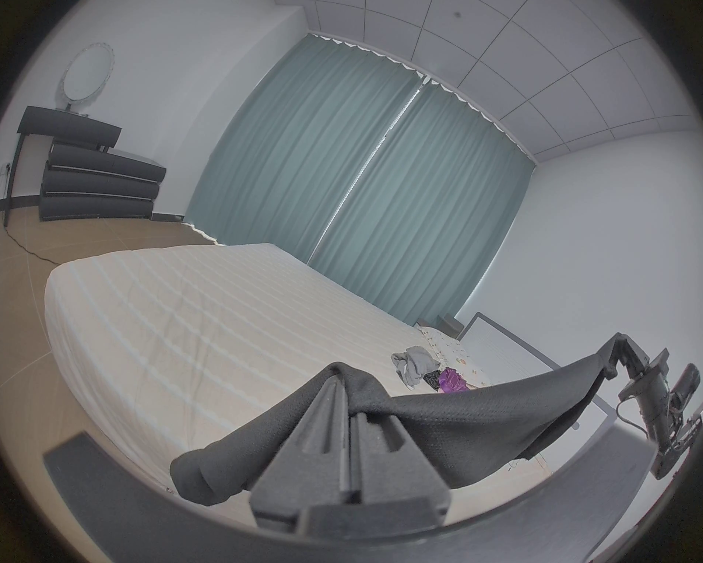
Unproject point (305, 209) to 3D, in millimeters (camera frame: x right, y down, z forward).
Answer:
(-444, -698, 1750)

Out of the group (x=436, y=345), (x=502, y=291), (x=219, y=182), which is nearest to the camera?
(x=436, y=345)

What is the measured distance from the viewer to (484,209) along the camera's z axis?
1717mm

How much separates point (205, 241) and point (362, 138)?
6.380 ft

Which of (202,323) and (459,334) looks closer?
(202,323)

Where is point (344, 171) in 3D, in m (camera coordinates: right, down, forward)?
(-0.069, -1.048, 1.662)

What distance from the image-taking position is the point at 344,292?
1454 mm

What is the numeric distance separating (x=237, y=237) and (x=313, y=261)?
34.76 inches

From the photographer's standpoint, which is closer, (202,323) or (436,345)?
(202,323)

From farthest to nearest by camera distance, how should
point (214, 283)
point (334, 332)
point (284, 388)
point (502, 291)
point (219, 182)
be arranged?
point (219, 182) > point (502, 291) > point (334, 332) > point (214, 283) > point (284, 388)

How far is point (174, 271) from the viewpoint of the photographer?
0.48 m

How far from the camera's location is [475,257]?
6.049ft

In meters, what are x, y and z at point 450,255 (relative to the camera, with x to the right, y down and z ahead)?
(1.031, -0.273, 1.839)

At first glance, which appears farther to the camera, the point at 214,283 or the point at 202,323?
the point at 214,283

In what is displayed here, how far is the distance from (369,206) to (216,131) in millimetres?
1863

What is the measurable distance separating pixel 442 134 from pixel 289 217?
1.80 metres

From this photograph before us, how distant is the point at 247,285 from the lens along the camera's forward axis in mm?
716

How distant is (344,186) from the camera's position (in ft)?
5.56

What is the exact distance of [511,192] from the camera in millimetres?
1658

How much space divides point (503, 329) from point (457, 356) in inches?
21.25

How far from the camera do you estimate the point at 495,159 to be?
1.58m

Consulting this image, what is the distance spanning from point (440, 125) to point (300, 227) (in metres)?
1.82

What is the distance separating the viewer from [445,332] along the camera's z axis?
6.162ft
